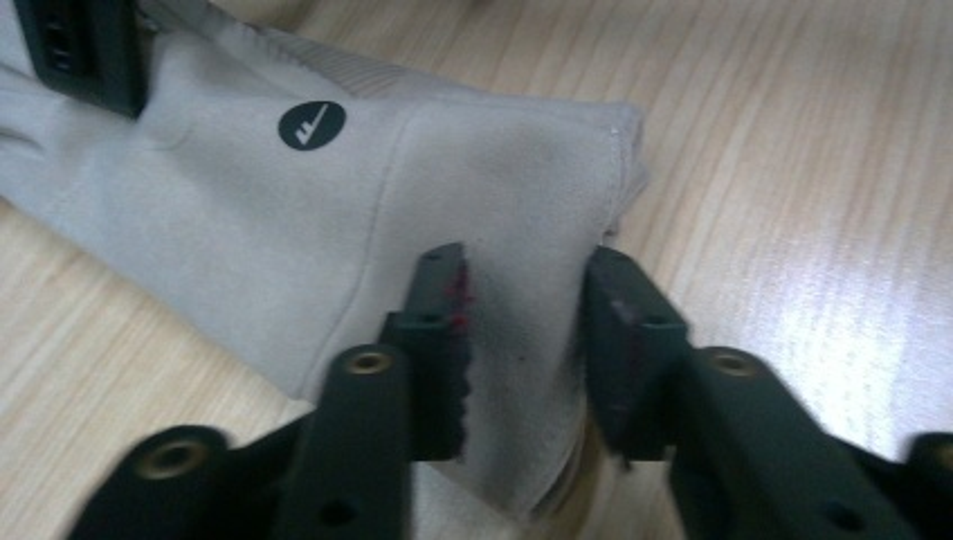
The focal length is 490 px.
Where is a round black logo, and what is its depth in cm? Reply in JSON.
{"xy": [313, 122], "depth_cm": 12.3}
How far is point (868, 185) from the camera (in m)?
0.11
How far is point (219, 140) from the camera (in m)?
0.12
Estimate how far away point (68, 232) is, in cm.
14.2
